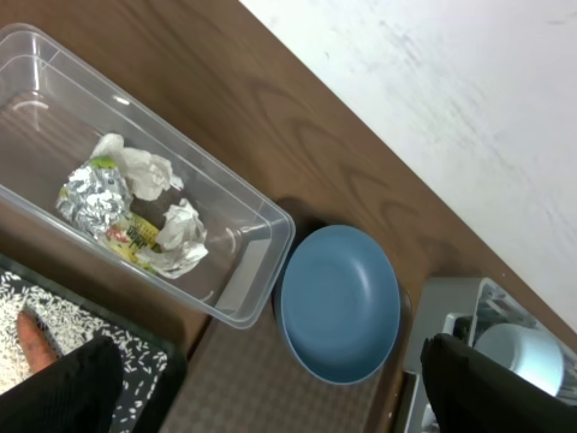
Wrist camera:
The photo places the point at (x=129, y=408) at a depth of 39 centimeters.
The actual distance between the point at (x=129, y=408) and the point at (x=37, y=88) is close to 34 centimeters.
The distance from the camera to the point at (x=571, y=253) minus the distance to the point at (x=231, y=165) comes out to 22 centimeters.
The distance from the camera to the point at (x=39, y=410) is 6 centimeters.
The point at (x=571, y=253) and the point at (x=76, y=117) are 83 centimeters apart.
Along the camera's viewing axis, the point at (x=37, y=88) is 38 centimeters out.
